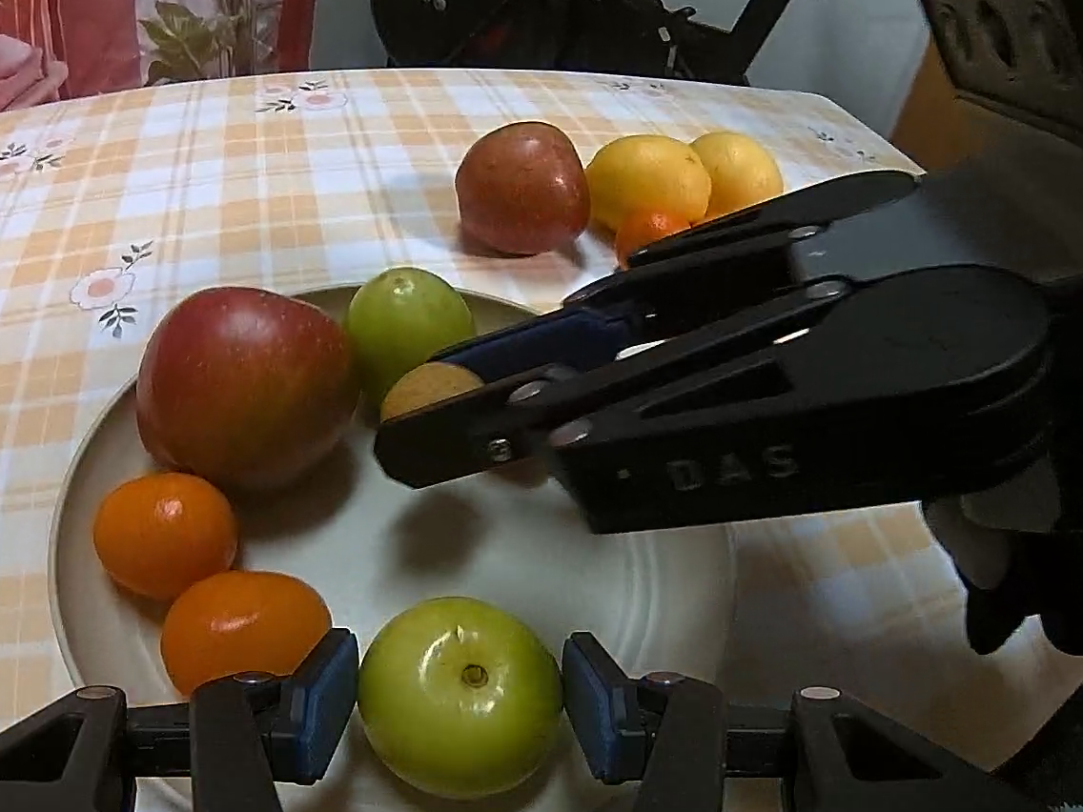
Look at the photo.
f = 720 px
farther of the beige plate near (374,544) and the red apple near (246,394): the beige plate
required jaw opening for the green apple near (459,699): 4cm
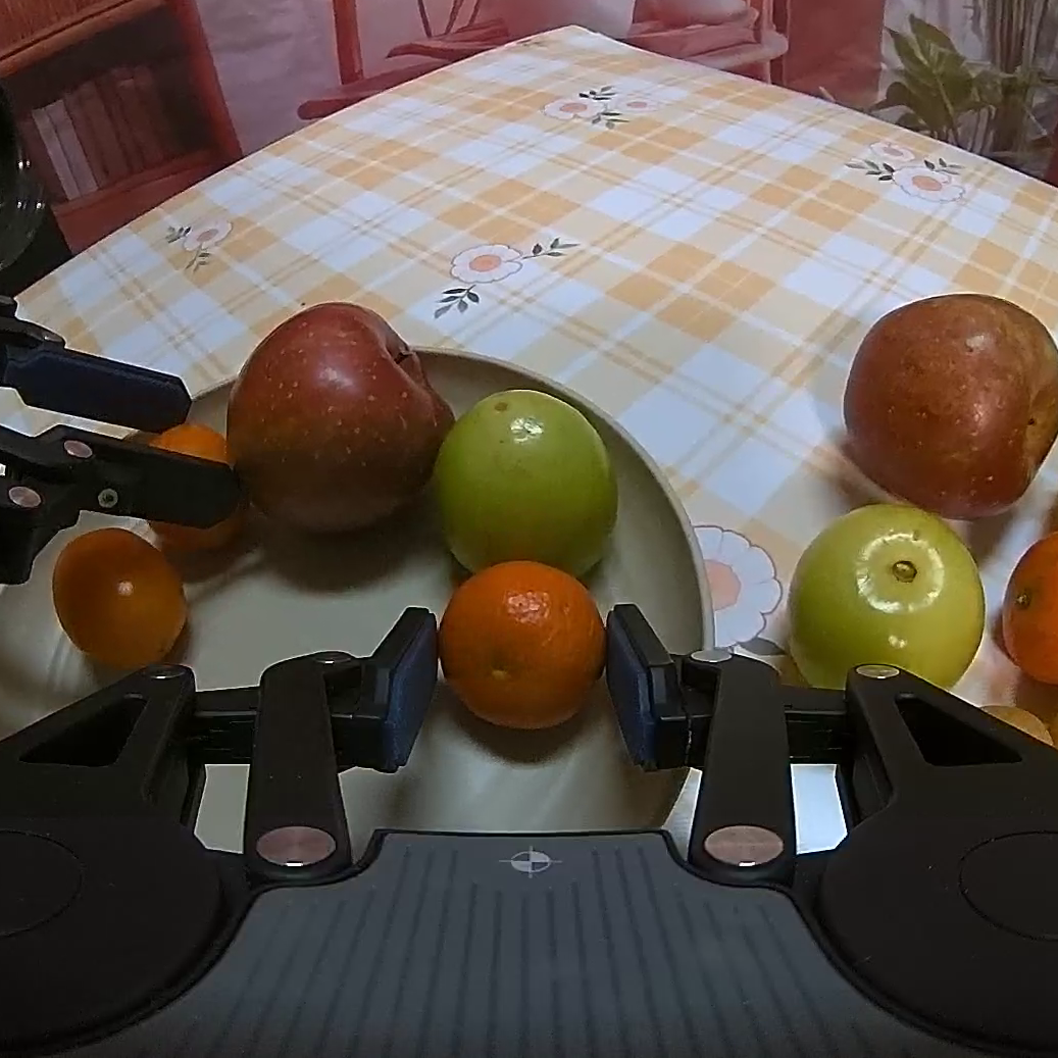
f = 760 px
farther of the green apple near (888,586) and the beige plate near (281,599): the beige plate
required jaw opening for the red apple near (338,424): 6cm
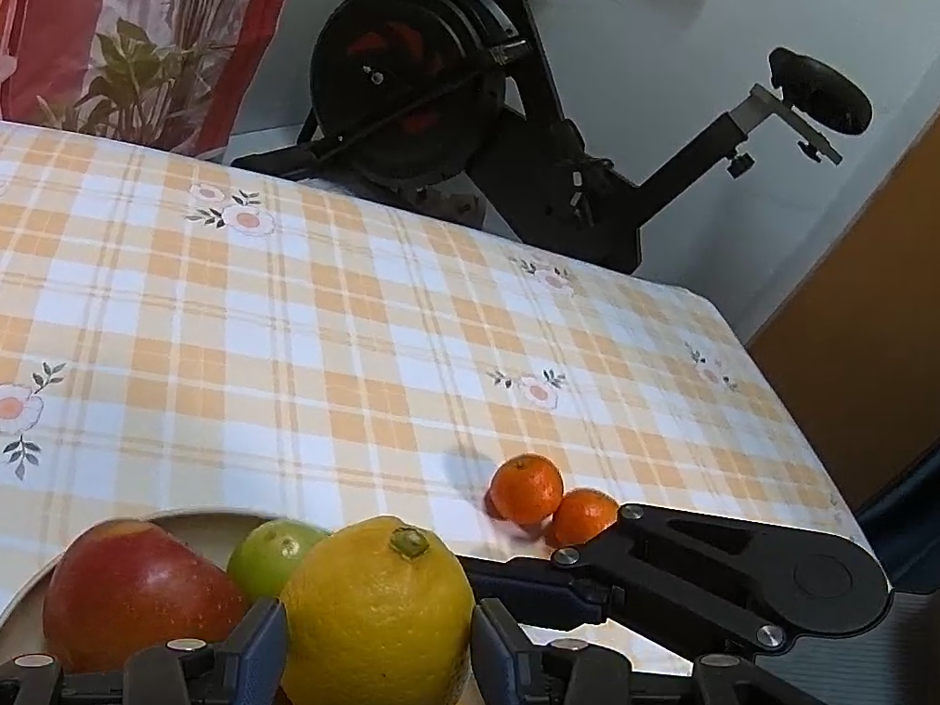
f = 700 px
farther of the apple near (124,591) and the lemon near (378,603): the apple
